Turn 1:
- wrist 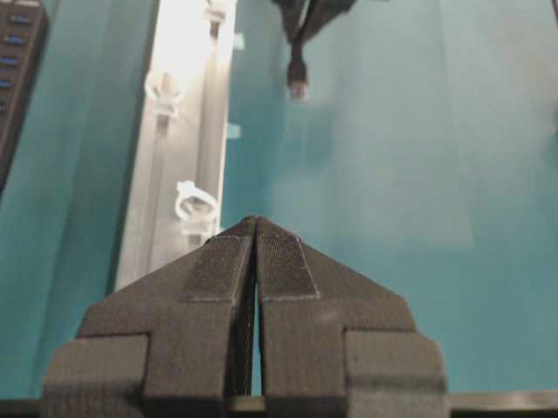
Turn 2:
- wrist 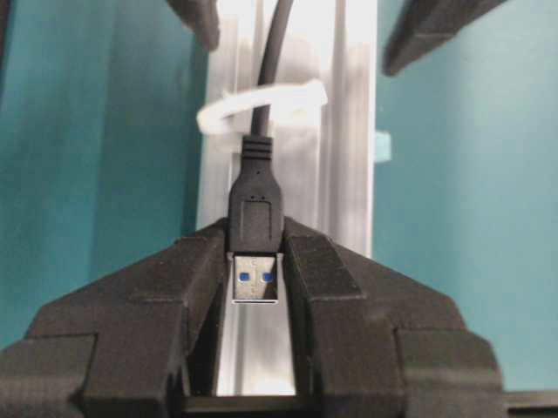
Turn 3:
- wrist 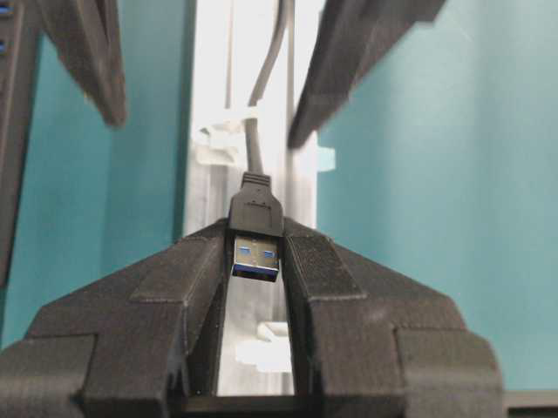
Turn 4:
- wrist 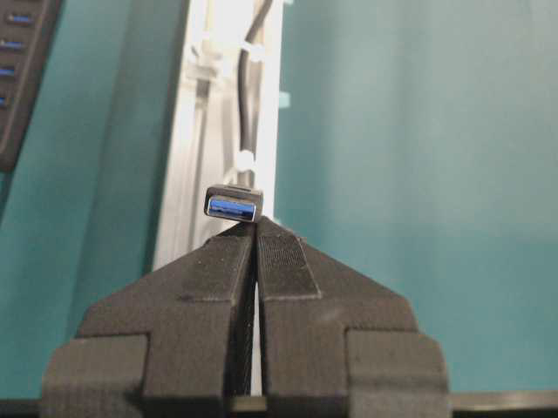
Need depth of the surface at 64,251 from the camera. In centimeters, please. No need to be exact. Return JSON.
{"estimate_cm": 30}
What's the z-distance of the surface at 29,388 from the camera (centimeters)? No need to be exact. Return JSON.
{"estimate_cm": 27}
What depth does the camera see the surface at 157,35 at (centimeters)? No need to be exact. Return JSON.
{"estimate_cm": 37}
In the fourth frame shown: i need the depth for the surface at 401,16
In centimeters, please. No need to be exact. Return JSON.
{"estimate_cm": 40}
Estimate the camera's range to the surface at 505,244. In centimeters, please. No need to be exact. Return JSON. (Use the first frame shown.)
{"estimate_cm": 42}
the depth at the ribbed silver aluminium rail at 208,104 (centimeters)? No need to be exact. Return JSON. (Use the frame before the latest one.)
{"estimate_cm": 27}
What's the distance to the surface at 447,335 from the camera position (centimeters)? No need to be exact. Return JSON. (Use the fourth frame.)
{"estimate_cm": 31}
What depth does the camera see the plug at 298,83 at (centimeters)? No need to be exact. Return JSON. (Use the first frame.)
{"estimate_cm": 45}
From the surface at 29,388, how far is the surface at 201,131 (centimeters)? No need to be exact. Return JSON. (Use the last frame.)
{"estimate_cm": 16}
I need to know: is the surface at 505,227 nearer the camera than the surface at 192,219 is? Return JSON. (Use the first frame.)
{"estimate": false}
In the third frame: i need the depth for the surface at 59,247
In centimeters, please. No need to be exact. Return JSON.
{"estimate_cm": 27}
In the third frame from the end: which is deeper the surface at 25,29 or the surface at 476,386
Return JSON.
{"estimate": "surface at 25,29"}
